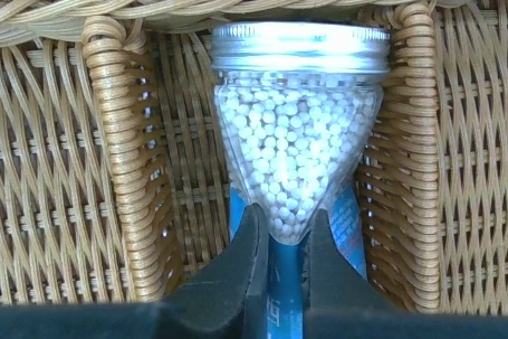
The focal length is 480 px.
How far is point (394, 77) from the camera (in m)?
0.146
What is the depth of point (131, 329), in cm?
3.4
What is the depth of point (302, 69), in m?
0.123
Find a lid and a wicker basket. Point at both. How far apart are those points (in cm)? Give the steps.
Lid: at (275, 46), depth ≈ 12.2 cm
Wicker basket: at (35, 176), depth ≈ 17.7 cm
Difference across the image ≈ 10.0 cm
Depth difference = 17.7 - 12.2 = 5.5 cm
Distance = sqrt(difference across the image^2 + depth difference^2) = sqrt(10.0^2 + 5.5^2) = 11.4 cm
